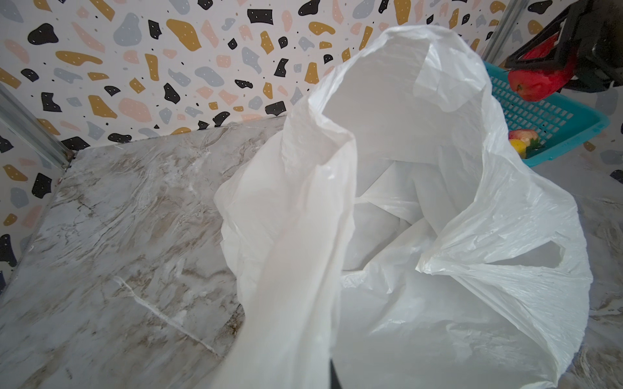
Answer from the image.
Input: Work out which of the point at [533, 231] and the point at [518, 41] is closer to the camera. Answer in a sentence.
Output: The point at [533, 231] is the nearer one.
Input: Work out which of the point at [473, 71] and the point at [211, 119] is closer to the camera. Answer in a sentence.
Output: The point at [473, 71] is the nearer one.
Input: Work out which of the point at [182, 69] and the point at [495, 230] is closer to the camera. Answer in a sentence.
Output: The point at [495, 230] is the nearer one.
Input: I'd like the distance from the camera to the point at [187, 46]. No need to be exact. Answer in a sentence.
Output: The depth is 459 mm.
